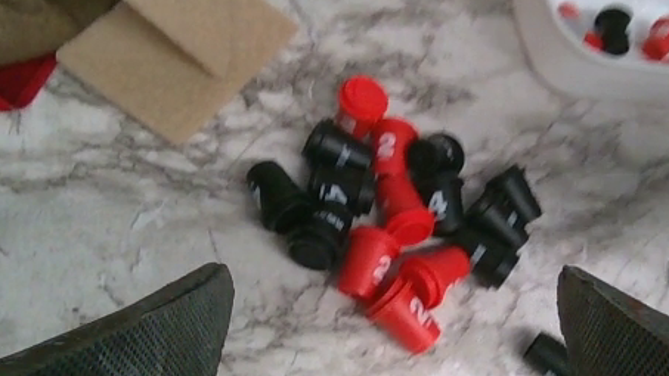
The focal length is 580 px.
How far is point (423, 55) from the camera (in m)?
0.498
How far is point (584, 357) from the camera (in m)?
0.128
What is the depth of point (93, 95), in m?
0.384
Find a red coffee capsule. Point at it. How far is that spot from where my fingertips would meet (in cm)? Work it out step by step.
Where the fingertips would meet: at (373, 276), depth ≈ 15.0 cm
Red coffee capsule: at (374, 248), depth ≈ 36.1 cm
Ahead = object depth - fingertip depth = 36.1 - 15.0 = 21.1 cm
Right of the fingertips ≈ -0.9 cm
Down from the fingertips ≈ 0.8 cm
Distance = sqrt(ahead^2 + right^2 + down^2) = sqrt(21.1^2 + (-0.9)^2 + 0.8^2) = 21.1 cm
